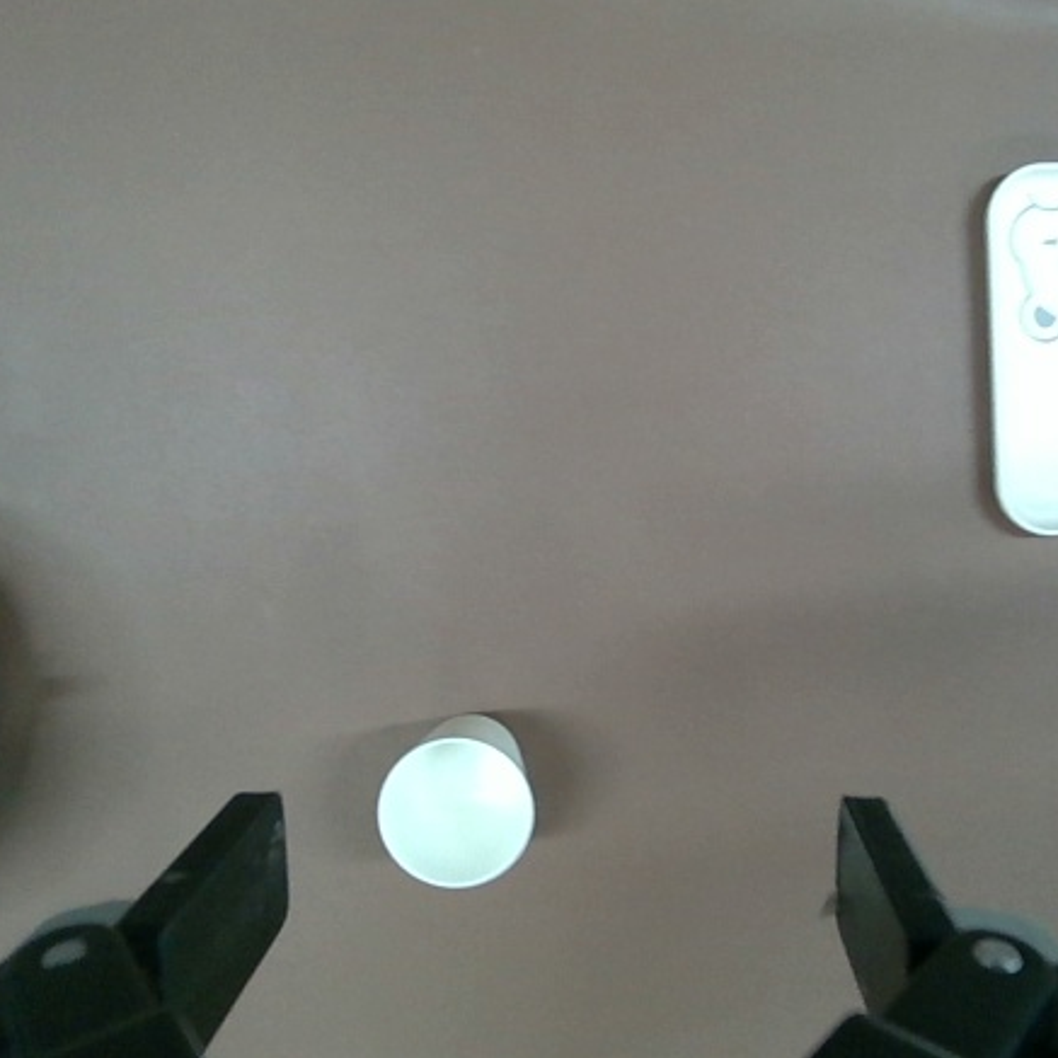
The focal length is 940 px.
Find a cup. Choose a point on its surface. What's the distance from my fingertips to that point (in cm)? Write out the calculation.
Where the fingertips would meet: at (561, 847), depth: about 16.4 cm
Cup: at (453, 805), depth: about 47.3 cm
Forward = object depth - fingertip depth = 47.3 - 16.4 = 30.9 cm
Right of the fingertips: about -7.4 cm
Down from the fingertips: about 9.6 cm
Distance = sqrt(forward^2 + right^2 + down^2) = sqrt(30.9^2 + (-7.4)^2 + 9.6^2) = 33.2 cm
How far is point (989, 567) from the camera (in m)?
0.57
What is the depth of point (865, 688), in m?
0.57
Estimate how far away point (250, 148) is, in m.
0.53
